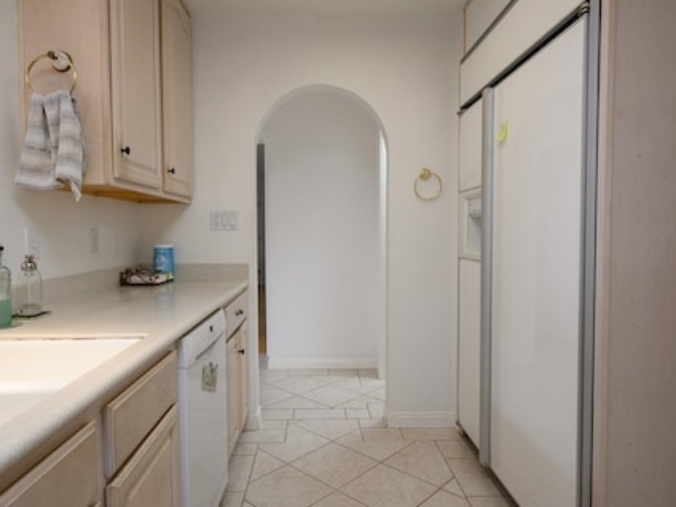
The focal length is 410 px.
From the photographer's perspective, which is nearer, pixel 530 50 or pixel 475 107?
pixel 530 50

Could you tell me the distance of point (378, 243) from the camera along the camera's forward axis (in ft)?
11.6

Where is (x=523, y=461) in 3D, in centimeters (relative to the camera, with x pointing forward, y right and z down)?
(161, 71, 80)

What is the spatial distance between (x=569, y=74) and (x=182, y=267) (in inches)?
80.6

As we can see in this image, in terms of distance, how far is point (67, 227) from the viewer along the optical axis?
5.46ft

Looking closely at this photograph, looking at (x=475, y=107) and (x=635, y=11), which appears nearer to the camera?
(x=635, y=11)

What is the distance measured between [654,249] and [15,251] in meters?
1.99

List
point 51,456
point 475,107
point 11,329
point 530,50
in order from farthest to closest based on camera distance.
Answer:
1. point 475,107
2. point 530,50
3. point 11,329
4. point 51,456

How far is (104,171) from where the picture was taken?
1.41m

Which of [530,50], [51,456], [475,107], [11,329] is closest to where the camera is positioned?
[51,456]

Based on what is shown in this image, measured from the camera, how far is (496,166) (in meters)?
1.81

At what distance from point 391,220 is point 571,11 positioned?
1.32 m

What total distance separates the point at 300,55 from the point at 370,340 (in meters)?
2.32

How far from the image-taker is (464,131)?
87.5 inches

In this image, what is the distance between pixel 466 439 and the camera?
230 centimetres

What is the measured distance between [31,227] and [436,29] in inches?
88.8

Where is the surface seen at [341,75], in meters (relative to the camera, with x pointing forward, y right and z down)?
(2.35, 0.01, -1.03)

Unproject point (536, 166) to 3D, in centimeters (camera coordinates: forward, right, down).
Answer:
(149, 70, -31)

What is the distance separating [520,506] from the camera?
1.63m

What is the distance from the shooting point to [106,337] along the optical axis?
105 cm

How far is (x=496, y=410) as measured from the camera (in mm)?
1852

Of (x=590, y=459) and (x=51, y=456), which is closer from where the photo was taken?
(x=51, y=456)

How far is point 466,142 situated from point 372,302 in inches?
69.8
